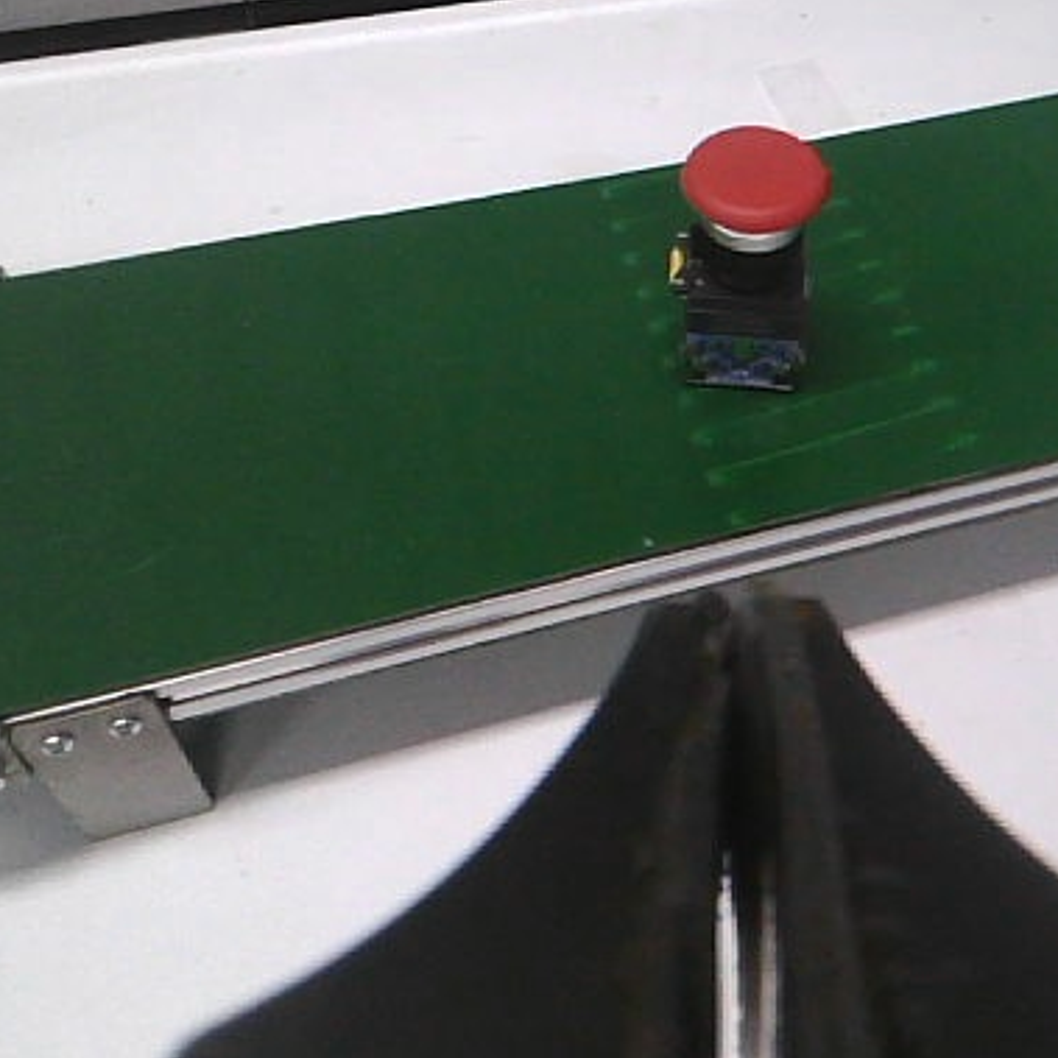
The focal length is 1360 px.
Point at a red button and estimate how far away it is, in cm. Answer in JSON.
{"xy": [752, 180], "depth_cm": 35.3}
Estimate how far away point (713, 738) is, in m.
0.095
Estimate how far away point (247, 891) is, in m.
0.373
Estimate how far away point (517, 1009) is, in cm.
6.2
